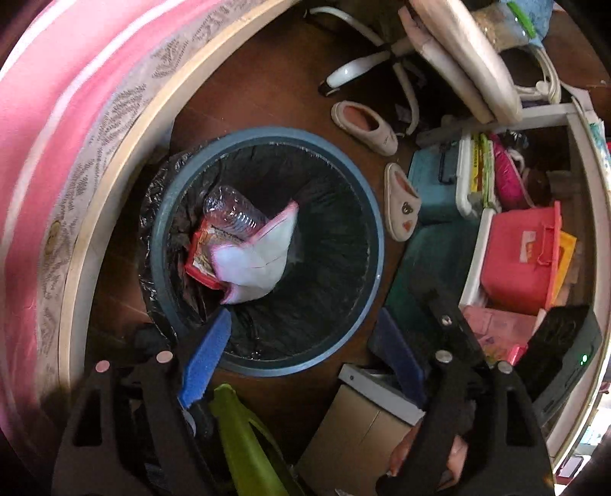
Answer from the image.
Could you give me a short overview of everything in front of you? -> I'm looking down at a round bin with a black plastic liner, holding a plastic bottle, a red wrapper and a crumpled white item with pink edges. A pair of light-colored slippers sits on the brown floor nearby, with pink striped fabric on the left. On the right are storage containers and assorted items, including a red container.
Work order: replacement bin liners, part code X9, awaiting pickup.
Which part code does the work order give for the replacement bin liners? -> The work order gives the part code X9.
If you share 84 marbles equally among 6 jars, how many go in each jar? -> Each jar gets 14 marbles.
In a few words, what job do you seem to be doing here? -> Putting trash into a bin
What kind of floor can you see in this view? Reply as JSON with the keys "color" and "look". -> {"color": "brown", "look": "wood-like"}
closer one? the point at x=309, y=205 / the trash bin at x=367, y=214 -> the trash bin at x=367, y=214
Tell me the distance from the viewpoint to the point at x=286, y=65. -> 52 cm
Give me the depth of the black liner at x=306, y=305. -> 36 cm
